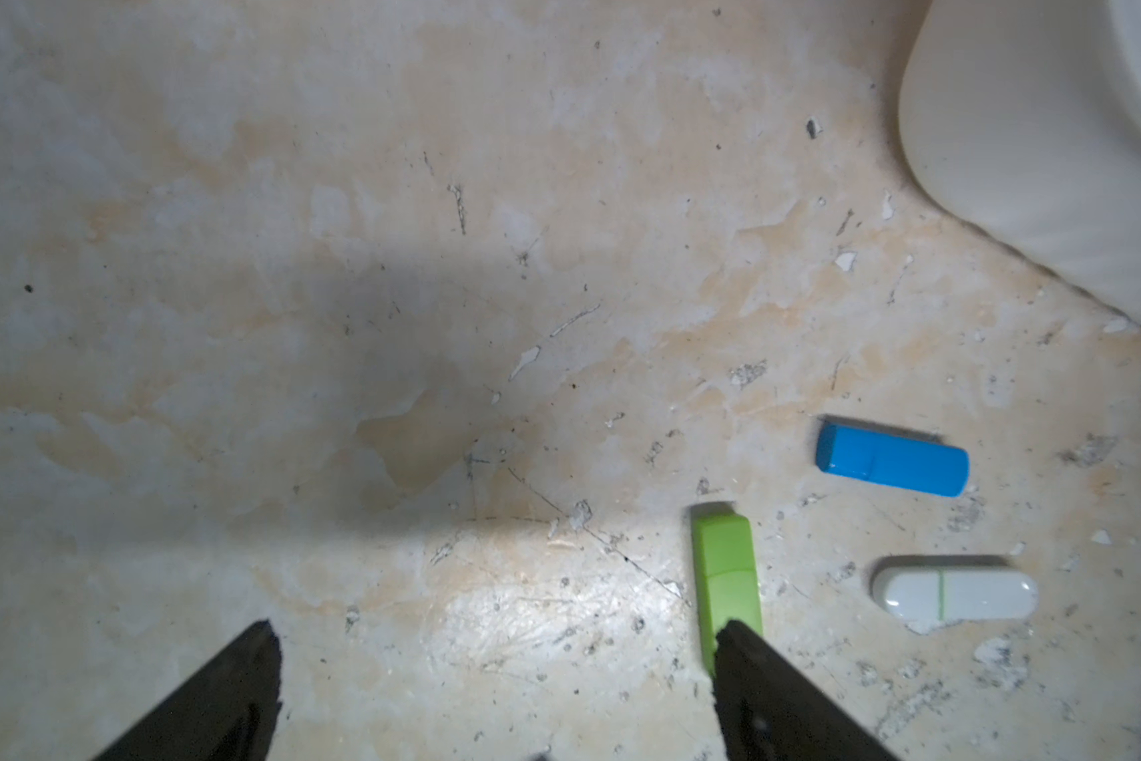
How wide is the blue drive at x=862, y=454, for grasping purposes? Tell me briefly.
1.6 cm, roughly.

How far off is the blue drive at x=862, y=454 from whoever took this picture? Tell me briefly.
15.7 cm from the camera.

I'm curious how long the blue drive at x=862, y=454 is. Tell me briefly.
Around 5.3 cm, longest side.

